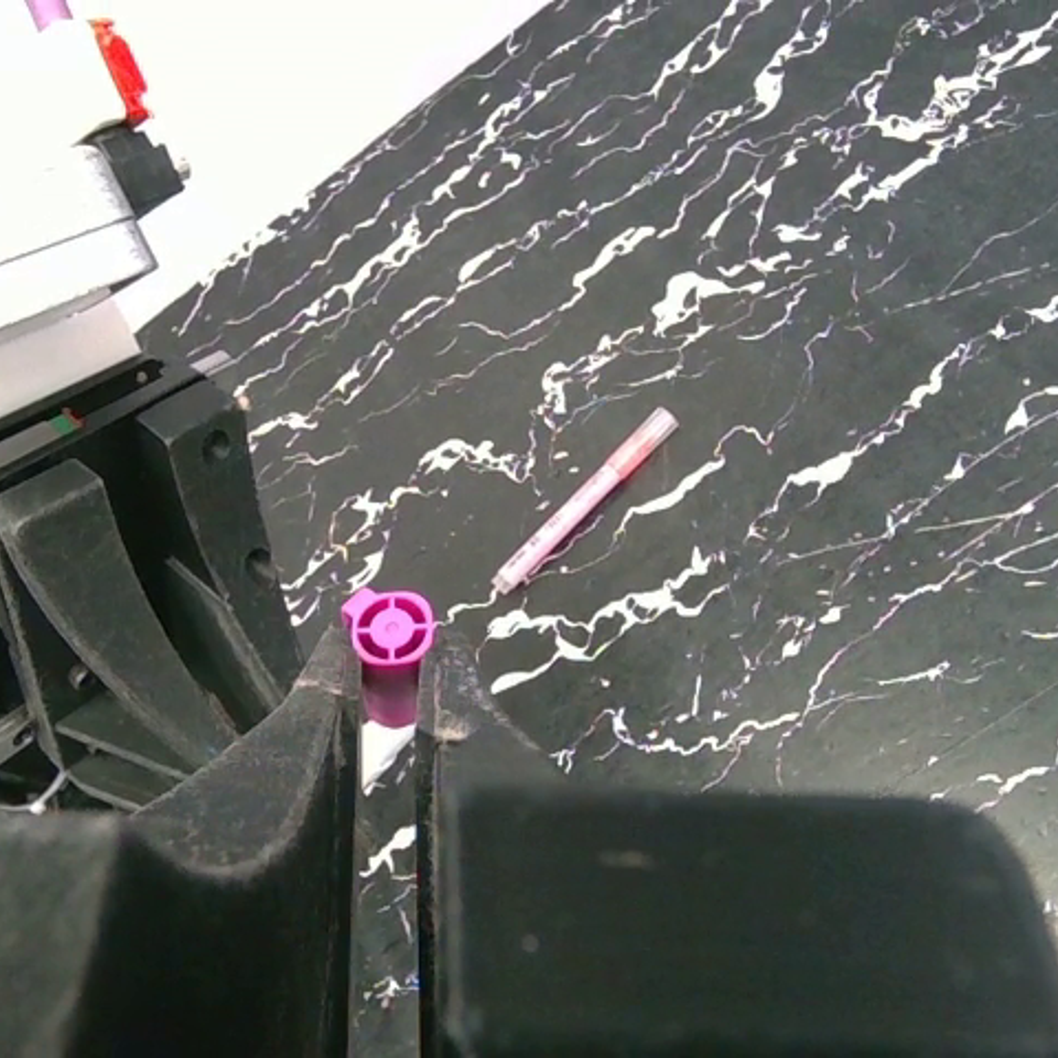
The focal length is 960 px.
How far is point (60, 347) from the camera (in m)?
0.202
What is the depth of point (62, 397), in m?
0.204
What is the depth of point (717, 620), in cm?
42.6
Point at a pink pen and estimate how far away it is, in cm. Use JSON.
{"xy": [657, 428], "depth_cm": 46.9}
